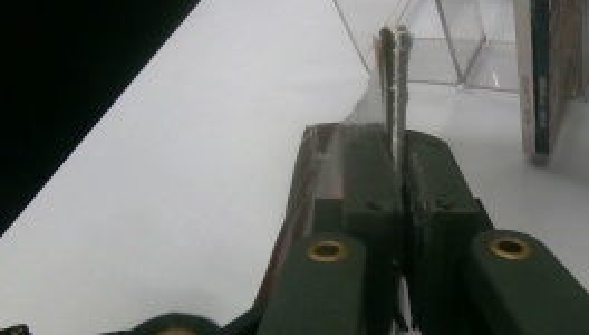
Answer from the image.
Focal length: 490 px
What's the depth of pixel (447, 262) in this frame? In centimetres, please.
8 centimetres or so.
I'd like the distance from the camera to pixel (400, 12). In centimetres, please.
39 centimetres, roughly.
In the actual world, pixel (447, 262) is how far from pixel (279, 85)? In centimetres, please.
Roughly 37 centimetres in a straight line.
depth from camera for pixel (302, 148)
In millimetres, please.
Pixel (302, 148) sits about 368 millimetres away.
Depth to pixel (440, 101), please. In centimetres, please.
Its depth is about 34 centimetres.
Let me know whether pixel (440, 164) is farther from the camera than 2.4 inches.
Yes
